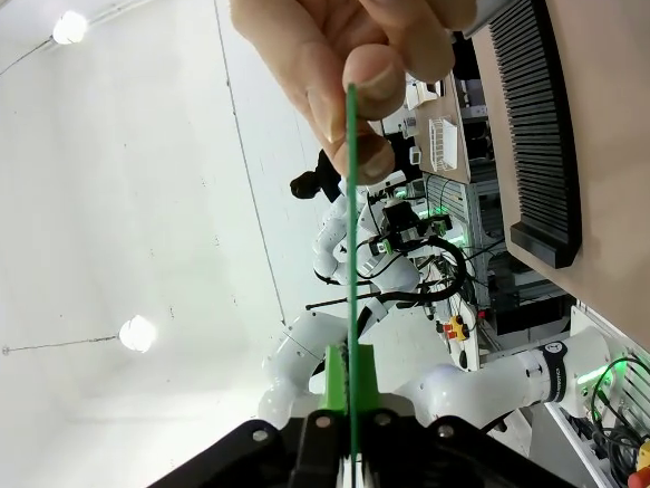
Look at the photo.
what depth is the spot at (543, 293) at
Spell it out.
one hundred seventy-seven centimetres
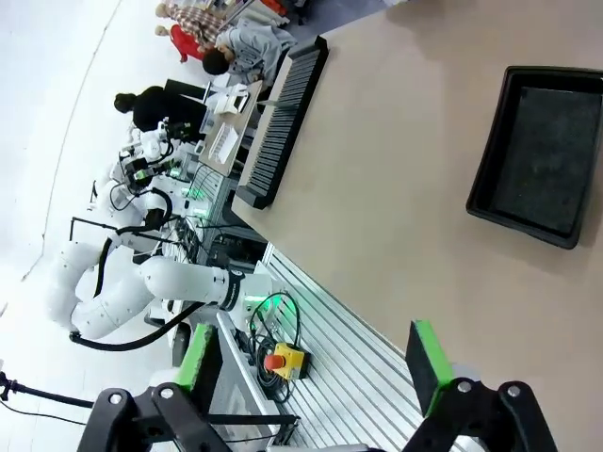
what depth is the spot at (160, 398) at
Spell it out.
ten centimetres
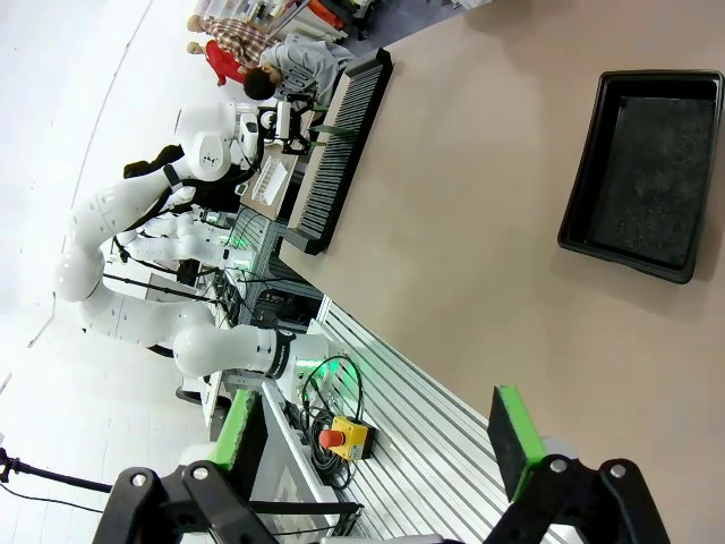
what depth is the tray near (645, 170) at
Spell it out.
twenty-nine centimetres
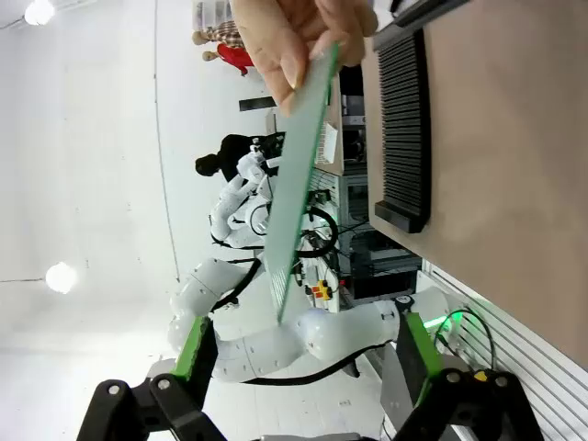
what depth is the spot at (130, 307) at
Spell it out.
four hundred eighty-eight centimetres
